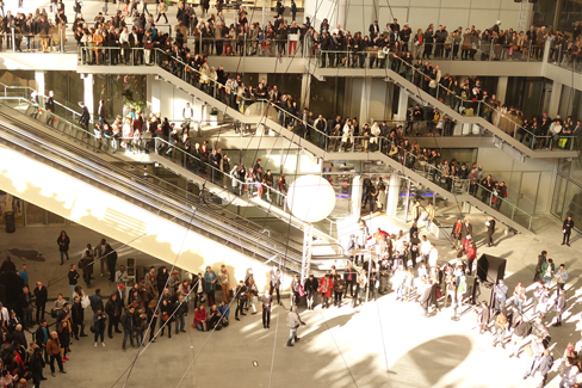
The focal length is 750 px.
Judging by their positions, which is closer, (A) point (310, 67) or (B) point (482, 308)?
(B) point (482, 308)

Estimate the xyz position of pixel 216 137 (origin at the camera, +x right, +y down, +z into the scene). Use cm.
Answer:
(-239, -180, 2396)

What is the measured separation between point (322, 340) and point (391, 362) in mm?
1647

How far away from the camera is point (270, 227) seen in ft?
66.8

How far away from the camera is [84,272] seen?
19341 mm

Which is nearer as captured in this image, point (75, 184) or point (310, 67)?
point (75, 184)

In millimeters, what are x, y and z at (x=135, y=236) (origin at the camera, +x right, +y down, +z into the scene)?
(-3752, 1030, 18121)

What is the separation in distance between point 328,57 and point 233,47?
294cm

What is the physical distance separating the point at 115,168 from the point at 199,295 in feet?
12.4

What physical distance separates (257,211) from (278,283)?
101 inches

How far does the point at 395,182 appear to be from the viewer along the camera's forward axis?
24532 millimetres

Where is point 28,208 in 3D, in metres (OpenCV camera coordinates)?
(-8.12, 0.44, 23.10)

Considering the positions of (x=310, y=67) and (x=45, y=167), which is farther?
(x=310, y=67)

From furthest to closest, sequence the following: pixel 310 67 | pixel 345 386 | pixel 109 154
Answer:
pixel 310 67 → pixel 109 154 → pixel 345 386

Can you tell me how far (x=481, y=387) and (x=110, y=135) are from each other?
10722 millimetres

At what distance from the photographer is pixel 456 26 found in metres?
25.2

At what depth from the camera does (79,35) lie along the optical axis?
20.5 m

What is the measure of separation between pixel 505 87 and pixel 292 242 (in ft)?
33.9

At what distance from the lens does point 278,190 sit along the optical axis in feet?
69.2

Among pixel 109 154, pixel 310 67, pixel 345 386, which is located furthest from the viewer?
pixel 310 67

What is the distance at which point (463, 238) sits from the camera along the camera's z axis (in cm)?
2117

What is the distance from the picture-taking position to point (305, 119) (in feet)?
70.1

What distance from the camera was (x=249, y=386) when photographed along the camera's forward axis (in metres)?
15.3
